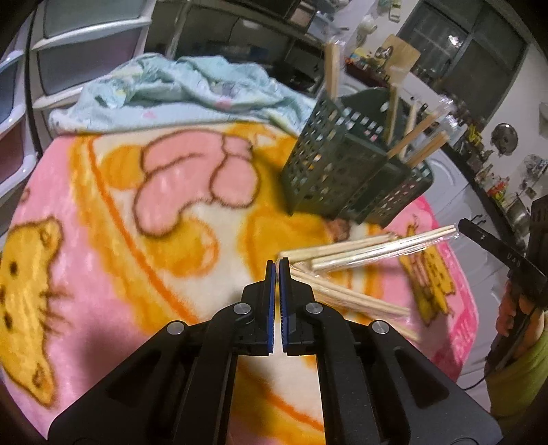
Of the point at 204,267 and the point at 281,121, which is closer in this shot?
the point at 204,267

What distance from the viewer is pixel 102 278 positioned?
0.368 feet

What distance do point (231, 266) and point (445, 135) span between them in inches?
9.12

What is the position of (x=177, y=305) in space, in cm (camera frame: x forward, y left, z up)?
(12.9, 6.8, -6.2)

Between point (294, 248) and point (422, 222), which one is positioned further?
point (422, 222)

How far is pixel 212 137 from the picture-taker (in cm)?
25.9

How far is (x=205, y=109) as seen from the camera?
28.6 centimetres

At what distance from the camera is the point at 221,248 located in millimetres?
172

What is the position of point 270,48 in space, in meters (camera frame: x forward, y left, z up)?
(1.084, 0.026, 1.140)

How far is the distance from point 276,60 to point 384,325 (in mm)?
1649

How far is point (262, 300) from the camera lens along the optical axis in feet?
0.275

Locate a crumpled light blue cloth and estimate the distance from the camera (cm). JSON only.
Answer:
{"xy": [178, 89], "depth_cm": 25.7}

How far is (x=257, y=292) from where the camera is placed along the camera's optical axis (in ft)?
0.296

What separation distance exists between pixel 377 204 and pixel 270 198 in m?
0.138

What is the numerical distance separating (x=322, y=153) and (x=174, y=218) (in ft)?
0.474

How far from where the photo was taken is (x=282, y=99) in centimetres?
36.6

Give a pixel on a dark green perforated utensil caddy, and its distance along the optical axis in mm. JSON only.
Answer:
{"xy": [346, 171], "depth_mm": 195}

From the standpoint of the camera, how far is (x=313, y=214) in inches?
9.66

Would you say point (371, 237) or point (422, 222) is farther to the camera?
point (422, 222)
